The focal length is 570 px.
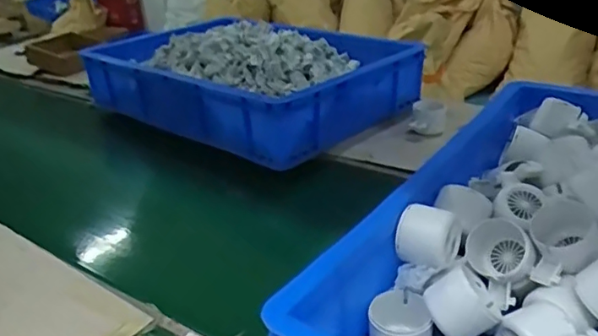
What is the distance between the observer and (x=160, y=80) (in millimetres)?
987

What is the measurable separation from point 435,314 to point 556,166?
0.23m

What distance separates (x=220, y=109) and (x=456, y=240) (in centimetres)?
47.7

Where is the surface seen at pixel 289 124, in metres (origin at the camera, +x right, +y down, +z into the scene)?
(-0.014, -0.065, 0.850)

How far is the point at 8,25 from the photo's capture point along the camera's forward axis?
1464mm

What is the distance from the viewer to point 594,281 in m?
0.51

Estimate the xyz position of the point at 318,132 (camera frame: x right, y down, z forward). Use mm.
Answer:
(29, -55, 882)

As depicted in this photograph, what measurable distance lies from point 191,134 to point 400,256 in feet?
2.00

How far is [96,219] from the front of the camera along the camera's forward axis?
2.13 metres

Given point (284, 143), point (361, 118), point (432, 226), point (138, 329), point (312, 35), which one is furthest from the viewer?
point (312, 35)

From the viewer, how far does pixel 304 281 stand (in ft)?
1.52

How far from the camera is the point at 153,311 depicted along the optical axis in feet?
2.04

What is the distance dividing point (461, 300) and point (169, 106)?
2.295 feet

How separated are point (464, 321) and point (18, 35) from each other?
1464 mm

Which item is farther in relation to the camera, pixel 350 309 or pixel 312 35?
pixel 312 35

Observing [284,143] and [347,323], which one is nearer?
[347,323]

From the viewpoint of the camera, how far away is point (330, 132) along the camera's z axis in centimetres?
90.4

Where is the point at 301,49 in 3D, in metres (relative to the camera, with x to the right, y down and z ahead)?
(0.004, -0.219, 1.055)

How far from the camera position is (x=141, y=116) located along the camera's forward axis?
1.07 metres

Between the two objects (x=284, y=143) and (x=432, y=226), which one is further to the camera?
(x=284, y=143)

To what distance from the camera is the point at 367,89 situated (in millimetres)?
958

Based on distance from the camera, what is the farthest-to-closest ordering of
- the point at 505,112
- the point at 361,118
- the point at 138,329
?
the point at 361,118 > the point at 505,112 > the point at 138,329

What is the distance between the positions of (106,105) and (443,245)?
0.79 m
